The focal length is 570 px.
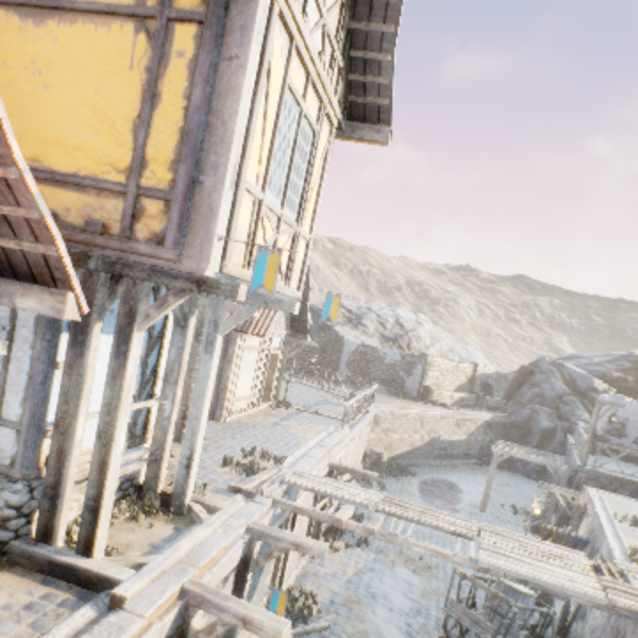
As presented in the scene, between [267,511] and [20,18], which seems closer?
[20,18]

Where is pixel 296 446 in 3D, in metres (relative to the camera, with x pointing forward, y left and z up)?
(16.49, 0.70, -3.83)

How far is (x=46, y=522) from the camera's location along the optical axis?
6.84 meters

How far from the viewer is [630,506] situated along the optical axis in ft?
59.3

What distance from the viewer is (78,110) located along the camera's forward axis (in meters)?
6.28

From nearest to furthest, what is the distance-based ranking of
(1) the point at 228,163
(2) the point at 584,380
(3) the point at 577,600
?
(1) the point at 228,163 < (3) the point at 577,600 < (2) the point at 584,380

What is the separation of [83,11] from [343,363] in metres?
33.3

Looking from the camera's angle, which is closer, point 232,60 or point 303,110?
point 232,60

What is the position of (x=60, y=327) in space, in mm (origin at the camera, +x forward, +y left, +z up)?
(7008, 3234, -137)

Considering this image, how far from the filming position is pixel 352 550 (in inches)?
700

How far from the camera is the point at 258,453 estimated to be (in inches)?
580

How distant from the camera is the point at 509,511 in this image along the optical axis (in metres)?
26.8

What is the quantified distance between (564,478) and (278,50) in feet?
94.0

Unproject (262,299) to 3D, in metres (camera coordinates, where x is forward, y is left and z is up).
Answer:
(9.27, 0.94, 0.28)

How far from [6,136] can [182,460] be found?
252 inches

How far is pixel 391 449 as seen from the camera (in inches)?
1222

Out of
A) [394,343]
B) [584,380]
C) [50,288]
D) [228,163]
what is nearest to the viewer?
[50,288]

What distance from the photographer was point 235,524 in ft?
30.0

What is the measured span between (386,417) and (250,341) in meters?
13.7

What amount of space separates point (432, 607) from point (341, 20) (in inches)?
553

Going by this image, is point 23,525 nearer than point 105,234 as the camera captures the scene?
No

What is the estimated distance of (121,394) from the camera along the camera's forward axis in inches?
265

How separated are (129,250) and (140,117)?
139cm
